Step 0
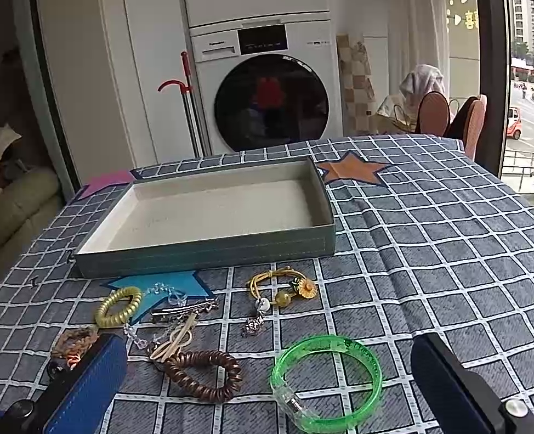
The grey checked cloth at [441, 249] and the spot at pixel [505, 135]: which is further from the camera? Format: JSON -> {"value": "spot at pixel [505, 135]"}
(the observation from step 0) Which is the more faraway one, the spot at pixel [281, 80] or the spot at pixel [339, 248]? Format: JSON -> {"value": "spot at pixel [281, 80]"}
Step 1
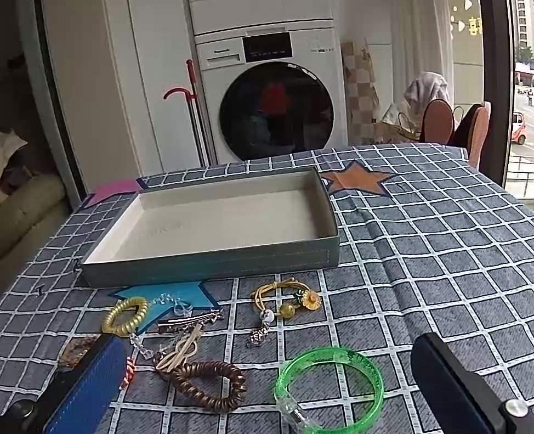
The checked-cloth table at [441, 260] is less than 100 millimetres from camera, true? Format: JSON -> {"value": false}
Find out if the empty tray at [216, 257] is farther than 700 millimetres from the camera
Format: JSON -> {"value": false}
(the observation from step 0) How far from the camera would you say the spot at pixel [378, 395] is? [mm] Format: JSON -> {"value_mm": 182}
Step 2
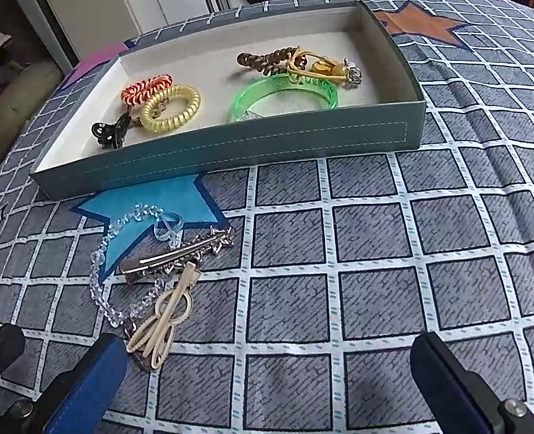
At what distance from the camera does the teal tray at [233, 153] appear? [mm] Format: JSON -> {"value_mm": 205}
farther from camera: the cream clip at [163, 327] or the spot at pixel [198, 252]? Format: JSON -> {"value": "spot at pixel [198, 252]"}
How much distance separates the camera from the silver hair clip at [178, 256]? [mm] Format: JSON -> {"value_mm": 172}
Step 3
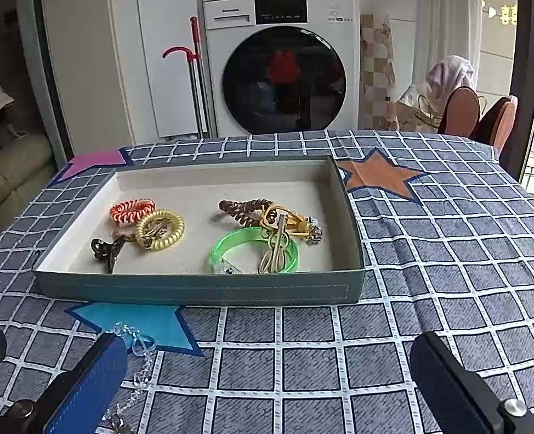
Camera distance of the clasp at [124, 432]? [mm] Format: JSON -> {"value_mm": 169}
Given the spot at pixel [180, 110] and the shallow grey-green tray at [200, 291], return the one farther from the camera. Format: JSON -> {"value": "spot at pixel [180, 110]"}
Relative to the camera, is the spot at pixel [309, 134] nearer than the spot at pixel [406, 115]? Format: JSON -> {"value": true}
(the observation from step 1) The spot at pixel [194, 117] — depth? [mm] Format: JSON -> {"value_mm": 1224}
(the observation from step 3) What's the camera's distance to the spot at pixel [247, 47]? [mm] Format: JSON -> {"value_mm": 1195}
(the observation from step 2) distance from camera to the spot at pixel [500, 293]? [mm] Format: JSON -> {"value_mm": 127}
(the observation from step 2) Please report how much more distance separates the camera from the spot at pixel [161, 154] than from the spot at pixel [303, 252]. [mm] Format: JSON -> {"value_mm": 39}
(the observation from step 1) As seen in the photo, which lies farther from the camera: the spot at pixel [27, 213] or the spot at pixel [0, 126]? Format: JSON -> {"value": "spot at pixel [0, 126]"}
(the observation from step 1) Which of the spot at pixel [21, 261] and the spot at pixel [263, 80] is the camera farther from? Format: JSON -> {"value": "spot at pixel [263, 80]"}
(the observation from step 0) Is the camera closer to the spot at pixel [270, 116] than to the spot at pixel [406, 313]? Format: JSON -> {"value": false}
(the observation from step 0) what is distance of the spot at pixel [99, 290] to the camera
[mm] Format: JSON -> {"value_mm": 333}
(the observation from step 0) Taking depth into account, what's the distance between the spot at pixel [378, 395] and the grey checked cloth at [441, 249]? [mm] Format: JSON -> {"value_mm": 196}
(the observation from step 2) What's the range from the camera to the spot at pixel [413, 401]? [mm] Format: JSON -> {"value_mm": 112}
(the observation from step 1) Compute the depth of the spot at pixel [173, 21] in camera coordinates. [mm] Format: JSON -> {"value_mm": 1230}
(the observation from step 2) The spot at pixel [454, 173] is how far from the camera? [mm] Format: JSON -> {"value_mm": 177}
